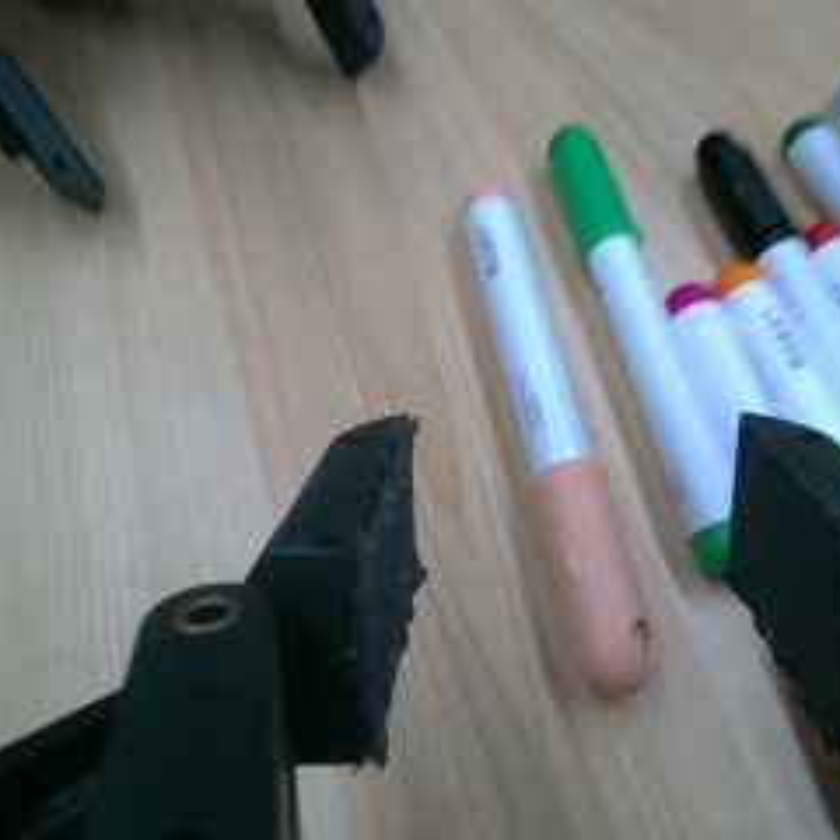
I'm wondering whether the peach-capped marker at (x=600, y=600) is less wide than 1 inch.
yes
